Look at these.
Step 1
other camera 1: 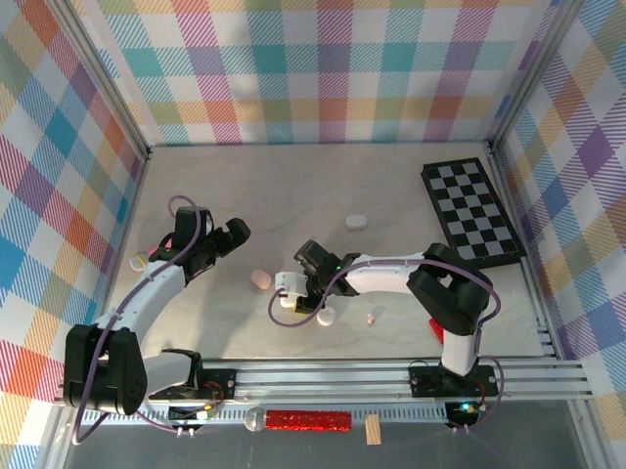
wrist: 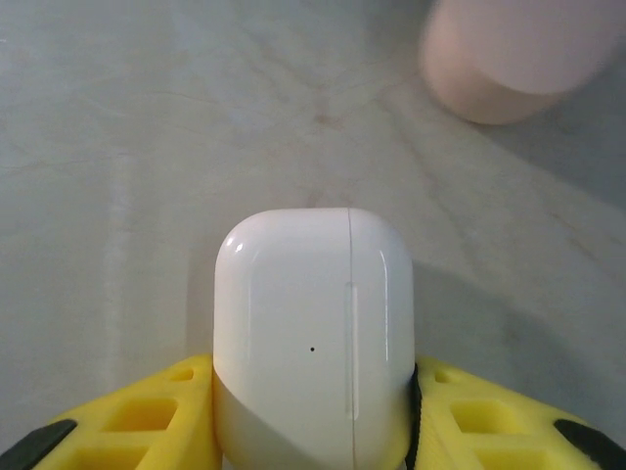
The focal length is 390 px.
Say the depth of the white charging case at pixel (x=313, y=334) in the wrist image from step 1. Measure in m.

0.077m

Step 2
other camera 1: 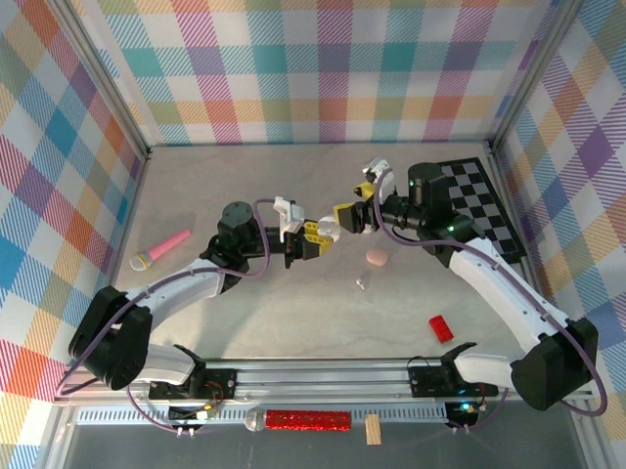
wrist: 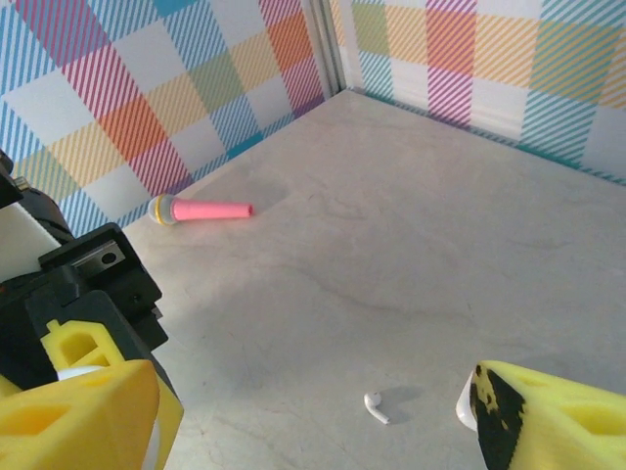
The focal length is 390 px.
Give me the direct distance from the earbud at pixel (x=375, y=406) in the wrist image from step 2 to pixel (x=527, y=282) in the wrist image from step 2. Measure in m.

0.213m

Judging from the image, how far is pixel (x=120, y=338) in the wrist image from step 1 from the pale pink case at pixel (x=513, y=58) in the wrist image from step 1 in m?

0.114m

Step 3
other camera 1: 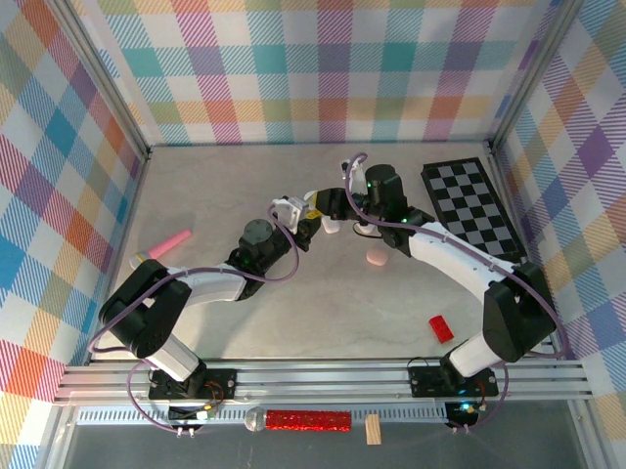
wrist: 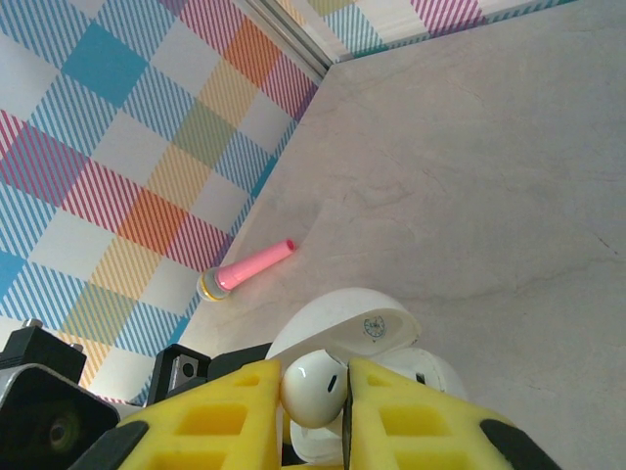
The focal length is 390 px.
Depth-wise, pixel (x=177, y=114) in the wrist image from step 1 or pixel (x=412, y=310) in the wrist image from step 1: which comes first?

Pixel (x=412, y=310) in the wrist image from step 1

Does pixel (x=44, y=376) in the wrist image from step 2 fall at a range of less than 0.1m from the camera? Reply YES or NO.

NO

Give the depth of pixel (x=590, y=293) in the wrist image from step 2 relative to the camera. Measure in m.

0.386m

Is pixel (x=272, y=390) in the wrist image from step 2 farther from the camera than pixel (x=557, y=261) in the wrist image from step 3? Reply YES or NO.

YES

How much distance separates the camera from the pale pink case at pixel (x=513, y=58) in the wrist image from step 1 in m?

0.085m

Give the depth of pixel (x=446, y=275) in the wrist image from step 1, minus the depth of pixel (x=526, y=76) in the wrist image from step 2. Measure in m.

-0.405m

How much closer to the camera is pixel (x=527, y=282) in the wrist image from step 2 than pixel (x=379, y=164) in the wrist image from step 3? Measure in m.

0.079m

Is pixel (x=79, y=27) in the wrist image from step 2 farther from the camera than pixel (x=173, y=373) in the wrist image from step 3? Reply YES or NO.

YES

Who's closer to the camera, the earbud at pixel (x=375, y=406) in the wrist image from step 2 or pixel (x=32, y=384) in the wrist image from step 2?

Pixel (x=32, y=384) in the wrist image from step 2

